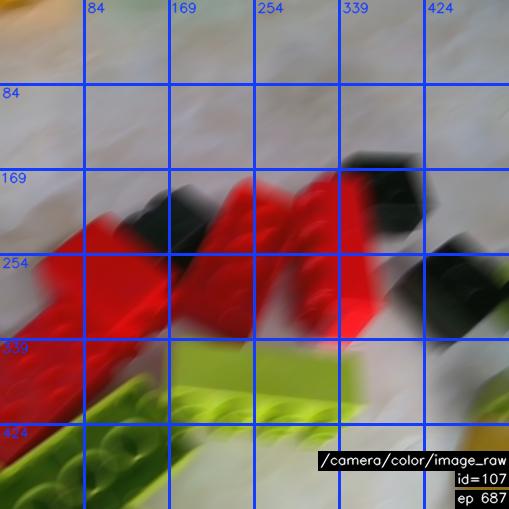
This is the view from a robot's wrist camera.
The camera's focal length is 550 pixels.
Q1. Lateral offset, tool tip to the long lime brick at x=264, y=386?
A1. Close to 25 mm to the right.

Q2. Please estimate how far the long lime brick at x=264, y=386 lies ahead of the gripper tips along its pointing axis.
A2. 70 mm or so.

